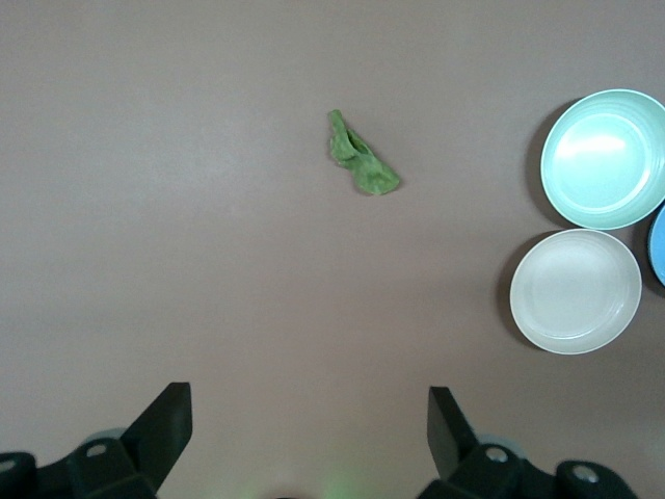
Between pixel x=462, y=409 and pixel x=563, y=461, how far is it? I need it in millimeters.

200 mm

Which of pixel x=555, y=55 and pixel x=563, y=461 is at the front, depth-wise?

Pixel x=555, y=55

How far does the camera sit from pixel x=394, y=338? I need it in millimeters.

652 mm

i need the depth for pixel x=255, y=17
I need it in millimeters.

578 mm

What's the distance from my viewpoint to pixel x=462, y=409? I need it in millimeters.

669 mm

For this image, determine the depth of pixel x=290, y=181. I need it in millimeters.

615 mm

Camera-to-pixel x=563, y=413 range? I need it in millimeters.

666 mm

